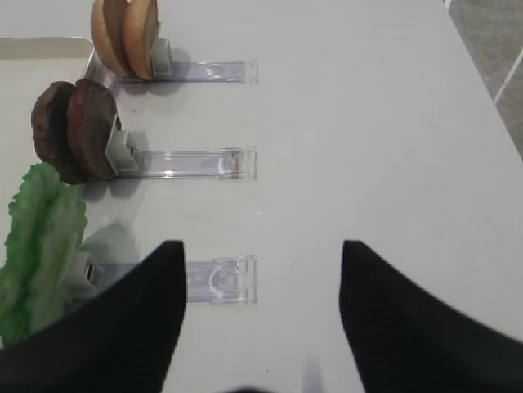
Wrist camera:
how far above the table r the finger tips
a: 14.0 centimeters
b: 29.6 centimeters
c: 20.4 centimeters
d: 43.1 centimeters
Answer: c
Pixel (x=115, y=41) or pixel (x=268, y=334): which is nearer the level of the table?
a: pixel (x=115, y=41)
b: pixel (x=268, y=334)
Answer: b
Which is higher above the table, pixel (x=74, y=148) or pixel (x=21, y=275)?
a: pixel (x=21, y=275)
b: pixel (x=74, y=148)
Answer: a
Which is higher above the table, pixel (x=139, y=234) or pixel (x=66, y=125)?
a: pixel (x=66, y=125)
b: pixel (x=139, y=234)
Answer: a
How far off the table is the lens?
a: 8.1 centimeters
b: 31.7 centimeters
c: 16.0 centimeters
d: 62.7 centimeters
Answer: b
